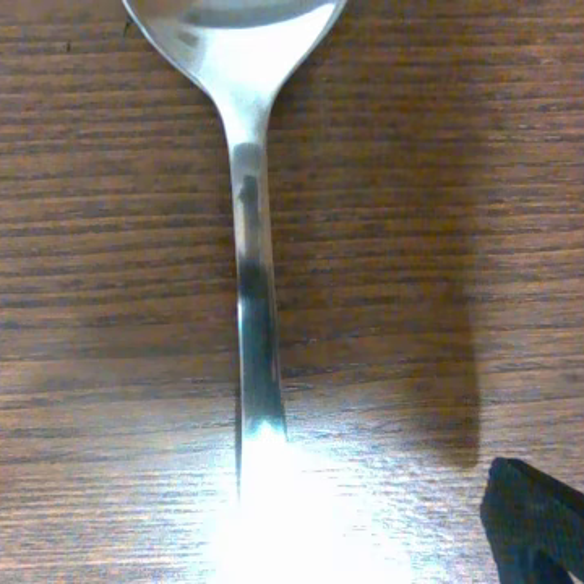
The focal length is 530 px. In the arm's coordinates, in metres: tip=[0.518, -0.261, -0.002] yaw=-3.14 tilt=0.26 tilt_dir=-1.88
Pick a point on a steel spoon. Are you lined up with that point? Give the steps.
Steel spoon: pixel (237, 42)
Going straight down, the gripper lands at: (221, 469)
Error right in the image ≈ 0.001 m
Error up in the image ≈ 0.074 m
Image right, in the arm's axes = (cos(yaw), sin(yaw)) = (cos(-3.14), sin(-3.14)) = (-1.000, -0.002)
Image up, in the arm's axes = (-sin(yaw), cos(yaw)) = (0.002, -1.000)
Move = error right × image right + error up × image up = 0.001 × (-1.000, -0.002) + 0.074 × (0.002, -1.000) = (-0.001, -0.074) m
Goal = tip + move = (0.518, -0.261) + (-0.001, -0.074) = (0.517, -0.335) m
Distance to move = √((-0.001)² + (-0.074)²) = 0.074 m
Lined up (within 0.02 m)? 0.074 ≥ 0.02, so no
